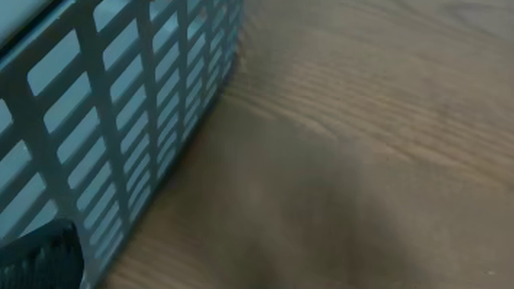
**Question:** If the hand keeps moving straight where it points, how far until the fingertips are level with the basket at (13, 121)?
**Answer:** Something like 6.1 centimetres.

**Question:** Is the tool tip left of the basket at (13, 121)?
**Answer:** Nope.

